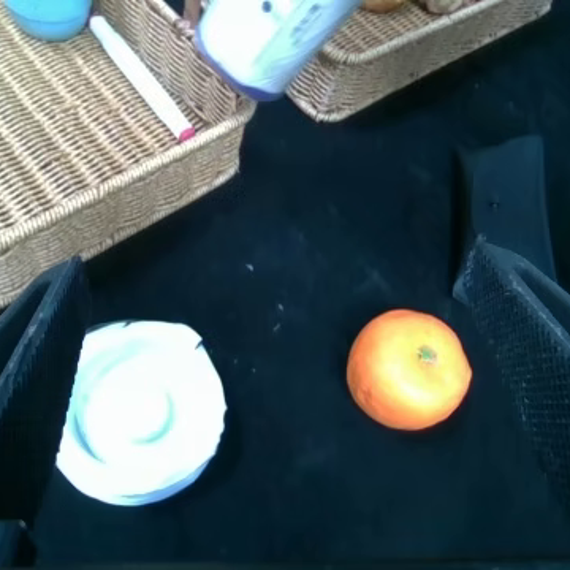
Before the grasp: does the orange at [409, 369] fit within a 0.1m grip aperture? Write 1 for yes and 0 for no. 1
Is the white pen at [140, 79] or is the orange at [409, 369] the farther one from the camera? The white pen is further away.
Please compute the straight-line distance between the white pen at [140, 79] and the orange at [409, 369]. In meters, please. Around 0.305m.
